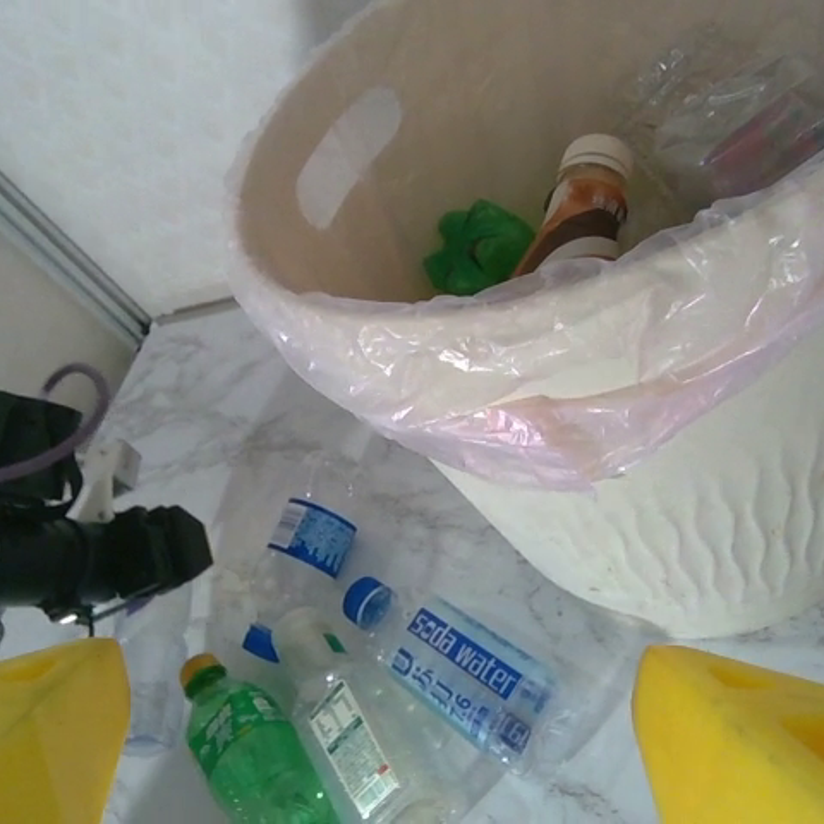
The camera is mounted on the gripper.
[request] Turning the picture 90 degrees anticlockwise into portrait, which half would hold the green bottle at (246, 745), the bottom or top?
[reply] Bottom
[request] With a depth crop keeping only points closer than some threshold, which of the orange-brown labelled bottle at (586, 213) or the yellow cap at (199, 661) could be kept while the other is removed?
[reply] The orange-brown labelled bottle
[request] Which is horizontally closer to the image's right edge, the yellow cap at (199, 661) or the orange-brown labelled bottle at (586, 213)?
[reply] The orange-brown labelled bottle
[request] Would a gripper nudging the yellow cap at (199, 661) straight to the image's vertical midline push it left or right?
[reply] Right
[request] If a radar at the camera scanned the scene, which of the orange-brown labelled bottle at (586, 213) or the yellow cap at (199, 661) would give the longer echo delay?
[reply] The yellow cap
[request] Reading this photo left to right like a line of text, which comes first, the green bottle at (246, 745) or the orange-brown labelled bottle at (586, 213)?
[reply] The green bottle
